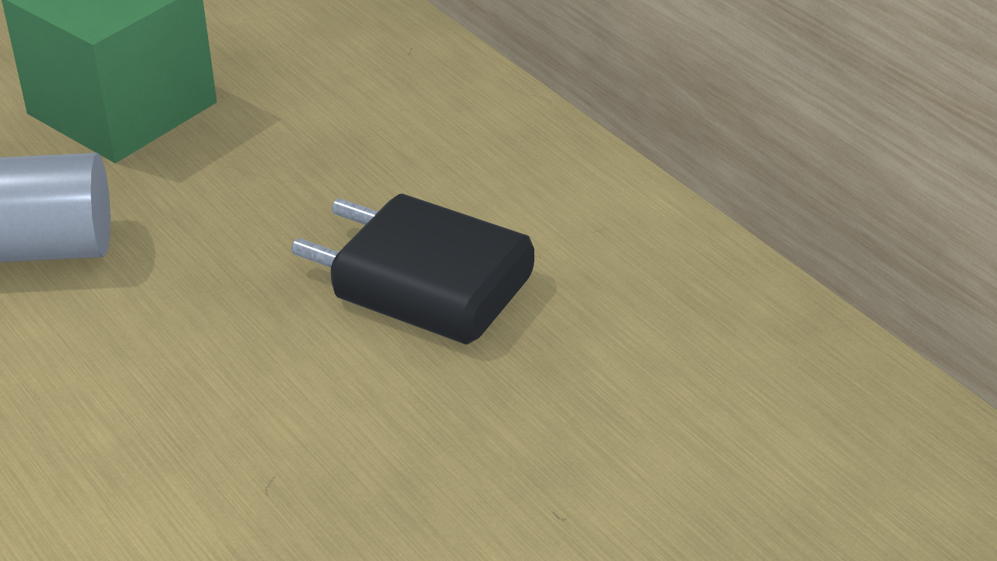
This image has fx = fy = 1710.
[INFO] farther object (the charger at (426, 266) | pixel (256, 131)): pixel (256, 131)
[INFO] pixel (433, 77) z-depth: 51.1 centimetres
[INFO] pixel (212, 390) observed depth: 40.9 centimetres
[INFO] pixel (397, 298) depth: 41.8 centimetres
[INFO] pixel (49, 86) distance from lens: 48.1 centimetres
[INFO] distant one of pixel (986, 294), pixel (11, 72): pixel (11, 72)
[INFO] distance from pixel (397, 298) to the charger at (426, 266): 1.1 centimetres
